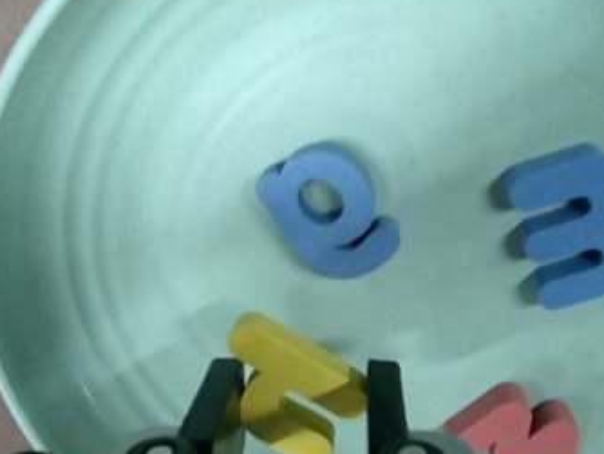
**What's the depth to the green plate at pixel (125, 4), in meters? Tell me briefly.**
Around 0.145 metres.

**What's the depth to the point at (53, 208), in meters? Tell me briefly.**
Around 0.167 metres.

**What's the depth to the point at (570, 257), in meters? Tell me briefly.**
Around 0.167 metres.

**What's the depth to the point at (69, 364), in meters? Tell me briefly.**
Around 0.184 metres.

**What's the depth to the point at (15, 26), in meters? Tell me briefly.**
Around 0.161 metres.

